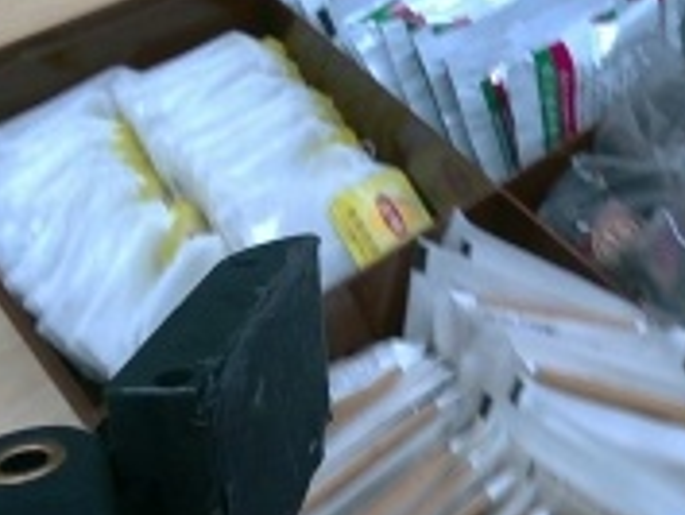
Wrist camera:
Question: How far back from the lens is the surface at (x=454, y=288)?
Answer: 23.1 centimetres

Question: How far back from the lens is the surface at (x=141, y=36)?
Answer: 30.0 centimetres

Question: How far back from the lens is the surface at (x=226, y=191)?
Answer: 26.9 centimetres

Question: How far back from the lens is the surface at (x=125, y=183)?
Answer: 27.6 centimetres

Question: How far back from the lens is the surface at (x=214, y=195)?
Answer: 26.9 centimetres

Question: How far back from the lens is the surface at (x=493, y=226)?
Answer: 25.1 centimetres

